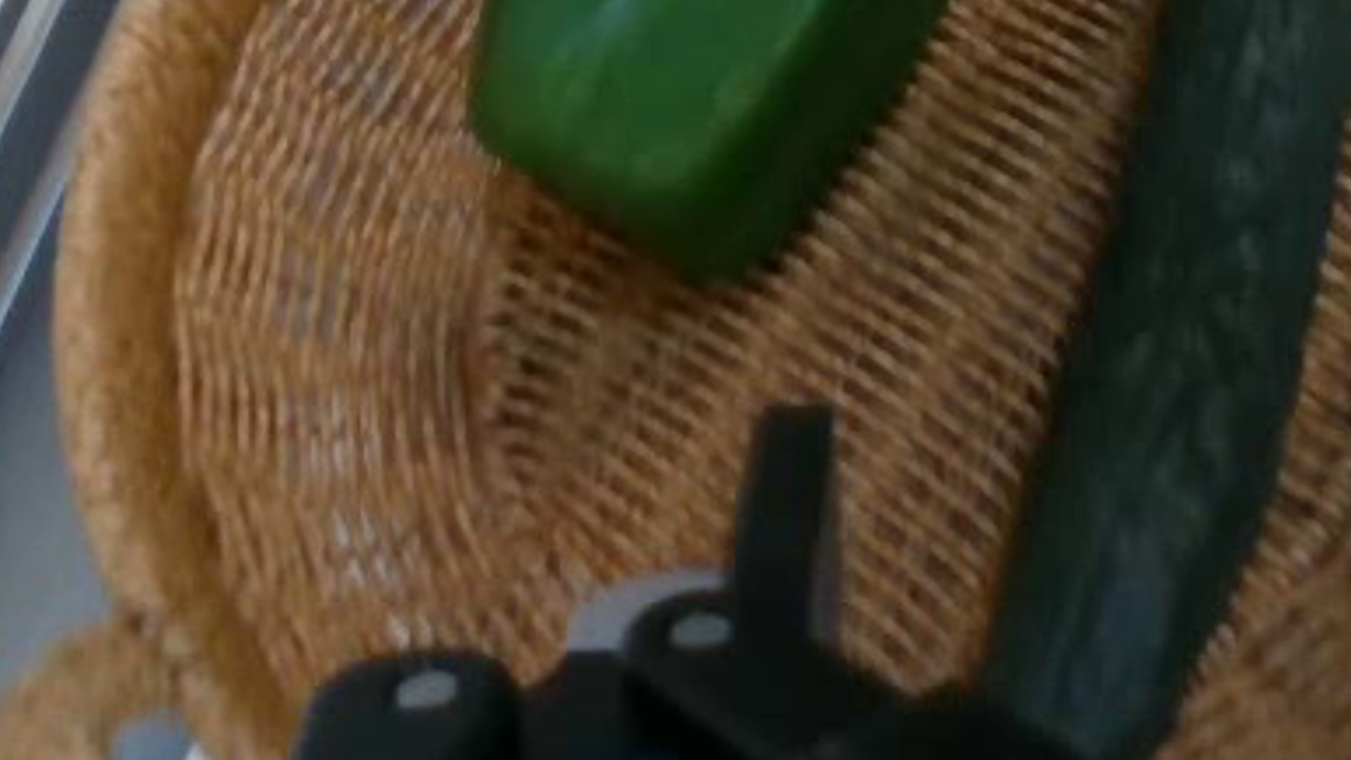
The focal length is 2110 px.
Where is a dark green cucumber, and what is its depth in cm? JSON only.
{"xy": [1177, 380], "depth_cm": 30.1}
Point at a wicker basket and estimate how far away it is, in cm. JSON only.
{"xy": [386, 404], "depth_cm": 38.7}
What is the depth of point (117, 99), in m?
0.361
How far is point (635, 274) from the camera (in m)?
0.396
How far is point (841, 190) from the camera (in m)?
0.397
